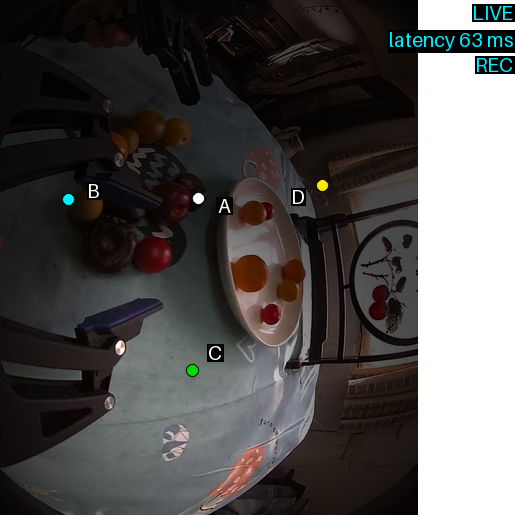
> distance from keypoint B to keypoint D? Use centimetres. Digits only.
140.9
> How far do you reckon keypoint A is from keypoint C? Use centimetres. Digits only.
17.5
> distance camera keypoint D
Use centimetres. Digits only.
112.5
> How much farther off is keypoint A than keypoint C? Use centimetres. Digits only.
2.8
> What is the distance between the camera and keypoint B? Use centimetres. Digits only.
12.3
